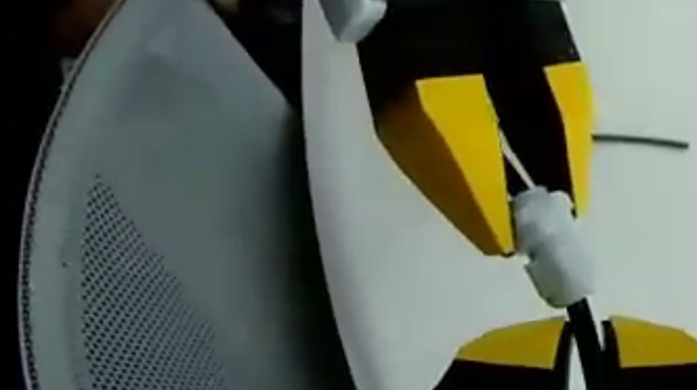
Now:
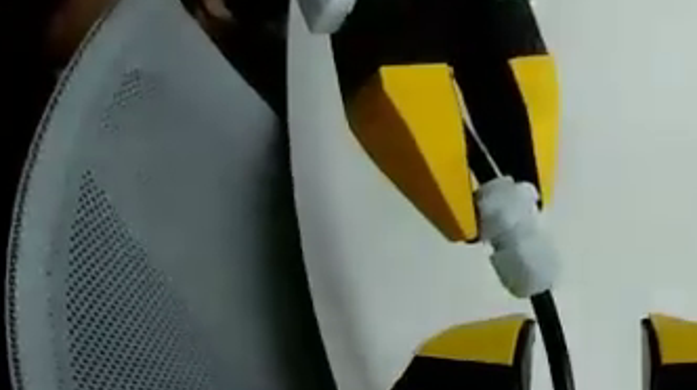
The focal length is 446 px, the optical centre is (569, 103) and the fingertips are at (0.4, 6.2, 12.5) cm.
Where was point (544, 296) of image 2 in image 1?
[580, 305]
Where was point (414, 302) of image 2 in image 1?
[429, 302]
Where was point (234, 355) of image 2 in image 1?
[248, 352]
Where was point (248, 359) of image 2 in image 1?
[262, 355]
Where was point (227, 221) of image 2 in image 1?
[242, 214]
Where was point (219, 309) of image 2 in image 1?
[232, 306]
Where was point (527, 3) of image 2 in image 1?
[559, 7]
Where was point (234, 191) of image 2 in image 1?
[248, 184]
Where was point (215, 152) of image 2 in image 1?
[230, 143]
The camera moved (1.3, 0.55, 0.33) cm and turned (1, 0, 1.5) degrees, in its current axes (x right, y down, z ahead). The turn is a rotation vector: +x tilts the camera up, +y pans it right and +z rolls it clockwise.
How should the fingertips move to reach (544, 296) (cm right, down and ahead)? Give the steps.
In image 1: (580, 305)
Lens distortion: too large to triangulate
Depth by eye ≈ 11.5 cm
Right of the camera ≈ -0.7 cm
Down from the camera ≈ 5.3 cm
Offset = (right, down, depth) - fingertips = (-0.7, 5.3, 11.5) - (0.4, 6.2, 12.5) = (-1.1, -0.9, -1.0) cm
Is that point where the fingertips would close? yes
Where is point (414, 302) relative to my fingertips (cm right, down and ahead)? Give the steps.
In image 1: (429, 302)
Lens distortion: too large to triangulate
Depth by eye ≈ 25.9 cm
Right of the camera ≈ -10.2 cm
Down from the camera ≈ 13.1 cm
Offset = (right, down, depth) - fingertips = (-10.2, 13.1, 25.9) - (0.4, 6.2, 12.5) = (-10.6, 6.9, 13.4) cm
Is that point where the fingertips would close? no
